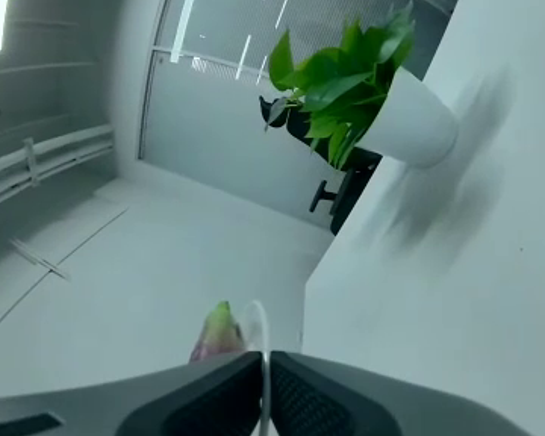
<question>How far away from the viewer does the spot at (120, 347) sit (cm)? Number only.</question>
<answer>103.0</answer>
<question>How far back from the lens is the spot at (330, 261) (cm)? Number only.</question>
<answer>46.6</answer>
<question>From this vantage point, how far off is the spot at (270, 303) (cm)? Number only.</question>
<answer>164.2</answer>
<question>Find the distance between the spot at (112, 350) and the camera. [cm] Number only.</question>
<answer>99.8</answer>
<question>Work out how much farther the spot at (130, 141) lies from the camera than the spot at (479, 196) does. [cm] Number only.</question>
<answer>197.9</answer>
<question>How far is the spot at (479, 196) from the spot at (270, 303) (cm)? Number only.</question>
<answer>163.8</answer>
